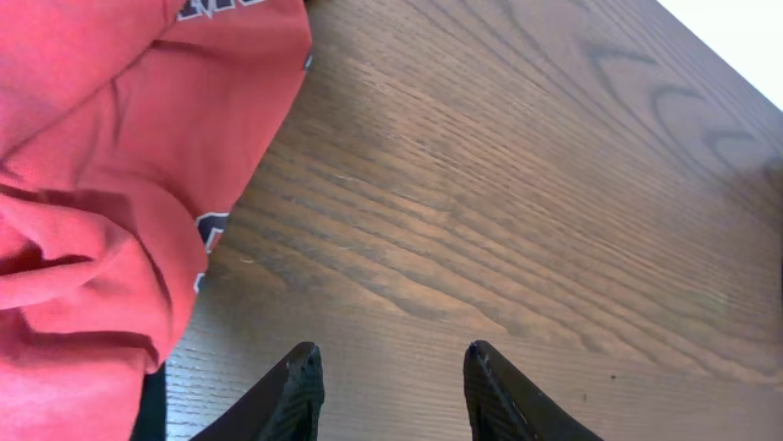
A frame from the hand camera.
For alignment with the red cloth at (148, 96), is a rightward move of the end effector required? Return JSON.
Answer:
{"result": false}
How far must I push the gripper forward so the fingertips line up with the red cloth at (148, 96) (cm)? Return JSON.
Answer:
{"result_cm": 10.2}
